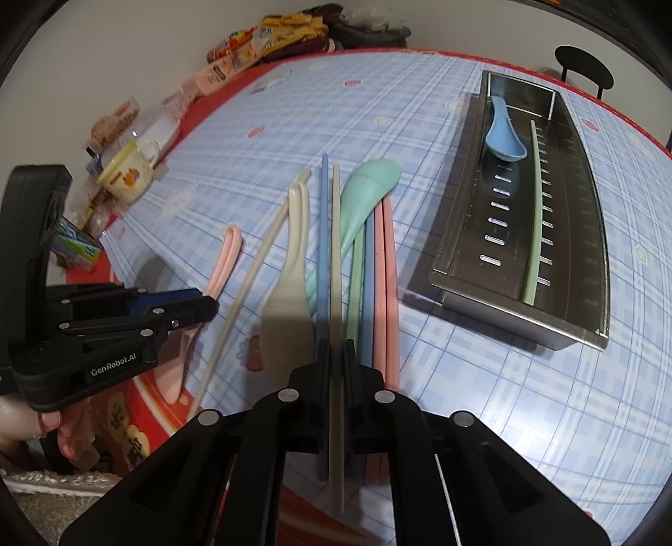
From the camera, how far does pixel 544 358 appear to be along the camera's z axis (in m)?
0.102

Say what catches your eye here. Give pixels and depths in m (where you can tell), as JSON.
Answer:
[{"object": "steel tray", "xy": [588, 294]}, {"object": "blue spoon", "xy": [502, 135], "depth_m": 0.163}, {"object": "beige chopstick", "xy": [336, 252], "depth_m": 0.157}]

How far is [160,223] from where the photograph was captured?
10.57 inches

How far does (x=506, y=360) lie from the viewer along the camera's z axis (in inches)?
4.36

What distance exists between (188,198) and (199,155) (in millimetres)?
107

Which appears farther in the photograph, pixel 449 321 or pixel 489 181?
pixel 489 181

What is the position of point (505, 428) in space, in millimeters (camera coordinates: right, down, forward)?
(88, 76, 95)

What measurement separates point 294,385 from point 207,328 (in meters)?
0.118

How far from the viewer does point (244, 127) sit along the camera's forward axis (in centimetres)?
31.8

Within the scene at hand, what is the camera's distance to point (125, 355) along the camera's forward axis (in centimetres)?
8.3

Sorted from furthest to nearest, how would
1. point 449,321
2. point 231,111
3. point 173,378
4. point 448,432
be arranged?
point 231,111 → point 173,378 → point 449,321 → point 448,432

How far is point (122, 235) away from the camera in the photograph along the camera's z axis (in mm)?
305

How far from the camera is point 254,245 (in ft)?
0.641

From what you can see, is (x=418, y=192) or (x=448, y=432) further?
(x=418, y=192)

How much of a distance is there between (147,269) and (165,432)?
177 millimetres

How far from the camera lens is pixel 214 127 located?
1.199 feet

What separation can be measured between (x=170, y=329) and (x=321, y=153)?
19.8 cm

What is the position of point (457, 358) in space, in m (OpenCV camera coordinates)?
(0.064, 0.041, 0.120)
